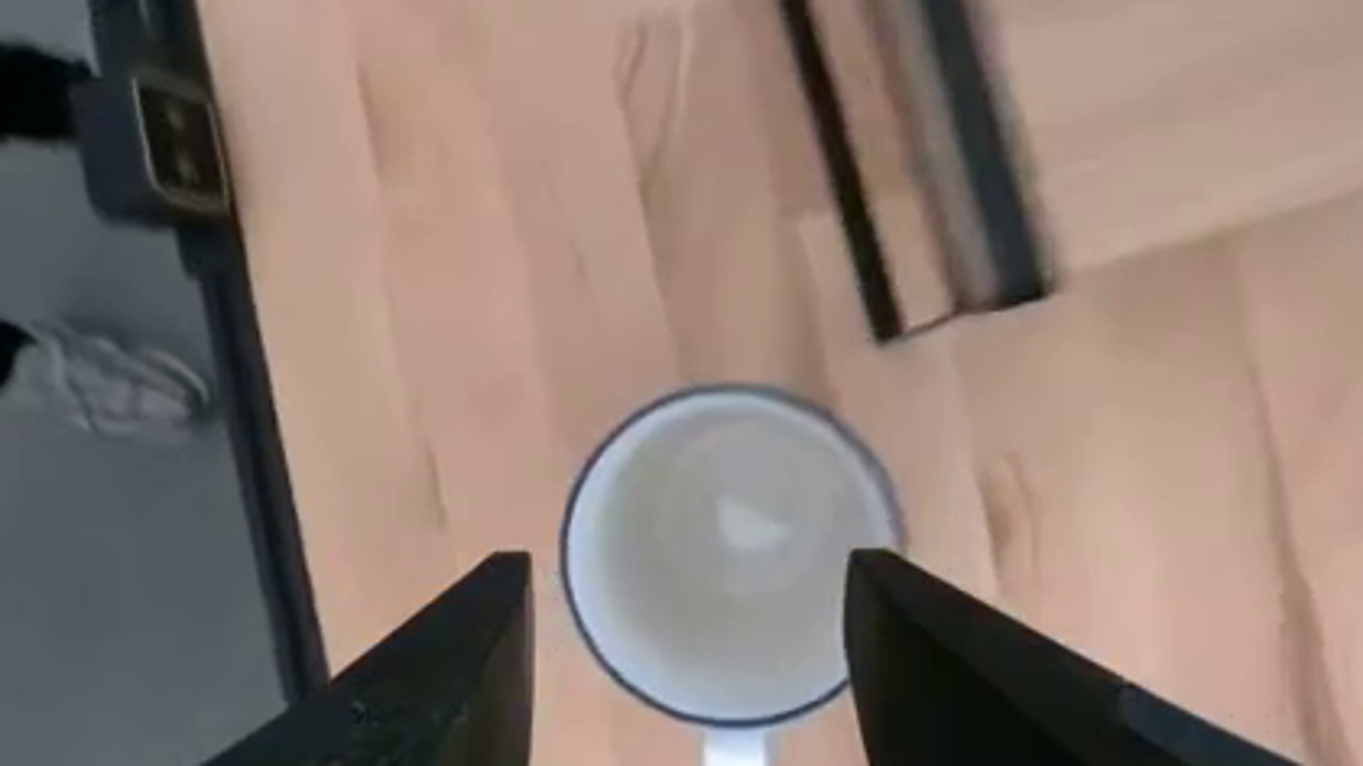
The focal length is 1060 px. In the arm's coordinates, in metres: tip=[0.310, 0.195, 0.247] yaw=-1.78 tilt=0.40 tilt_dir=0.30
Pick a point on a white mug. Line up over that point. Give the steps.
White mug: pixel (728, 501)
Spot straight below the gripper: (769, 473)
Offset right in the picture ~ -0.011 m
Offset up in the picture ~ -0.007 m
Picture right, in the arm's axes = (cos(yaw), sin(yaw)) = (cos(-1.78), sin(-1.78)) = (-0.208, -0.978)
Picture up, in the arm's axes = (-sin(yaw), cos(yaw)) = (0.978, -0.208)
Move = offset right * picture right + offset up * picture up = -0.011 * (-0.208, -0.978) + (-0.007) * (0.978, -0.208) = (-0.005, 0.012) m
New position = tip + move = (0.310, 0.195) + (-0.005, 0.012) = (0.305, 0.207) m
Length of the move = sqrt((-0.005)**2 + 0.012**2) = 0.013 m
Already lined up (within 0.02 m)? 0.013 < 0.02, so yes
